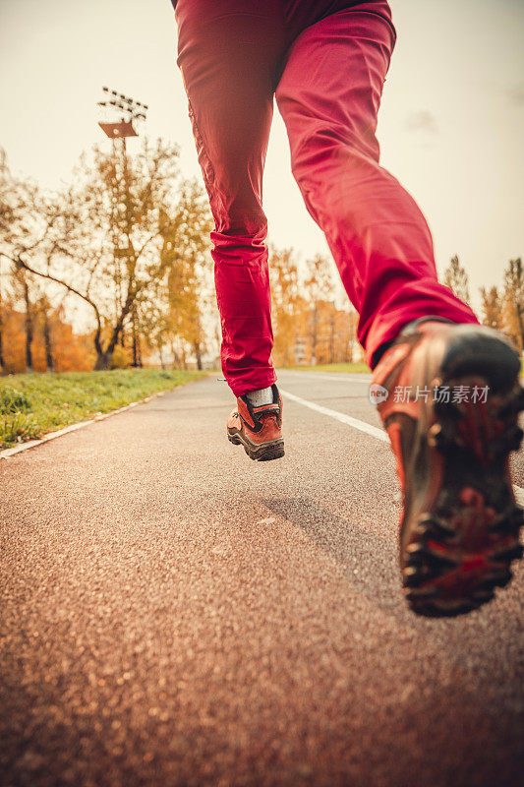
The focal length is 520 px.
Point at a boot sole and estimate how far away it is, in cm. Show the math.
Location: (468, 507)
Endpoints: (446, 615), (488, 379)
Apparent span = √((488 - 446)² + (615 - 379)²) = 240 px
Real span ≈ 26.1 cm
Depth = focal length · real span / apparent span = 520 · 26.1 / 240 = 56.5 cm
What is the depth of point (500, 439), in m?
0.570
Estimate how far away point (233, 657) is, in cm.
62.9
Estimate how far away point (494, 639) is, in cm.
63.1
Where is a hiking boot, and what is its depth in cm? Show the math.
Location: (258, 428)
Endpoints: (245, 395), (265, 460)
Apparent span = √((265 - 245)² + (460 - 395)²) = 68 px
Real span ≈ 15.5 cm
Depth = focal length · real span / apparent span = 520 · 15.5 / 68 = 118.5 cm
